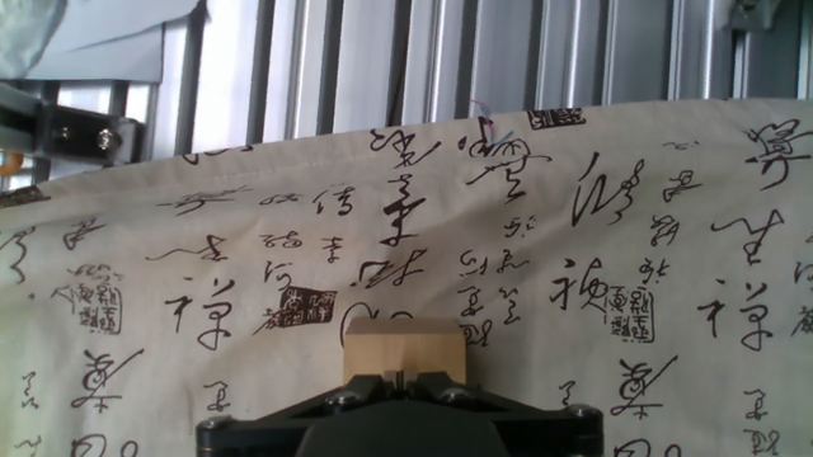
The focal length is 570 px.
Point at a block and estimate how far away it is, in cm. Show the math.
Position in the image: (390, 344)
Endpoints: (344, 351), (465, 351)
Apparent size = 465 − 344 = 121 px
Actual size ≈ 5.6 cm
Depth = focal length × actual size ÷ apparent size = 570 × 5.6 ÷ 121 = 26.4 cm
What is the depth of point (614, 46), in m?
0.339
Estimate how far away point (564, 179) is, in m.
0.295
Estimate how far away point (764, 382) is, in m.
0.327
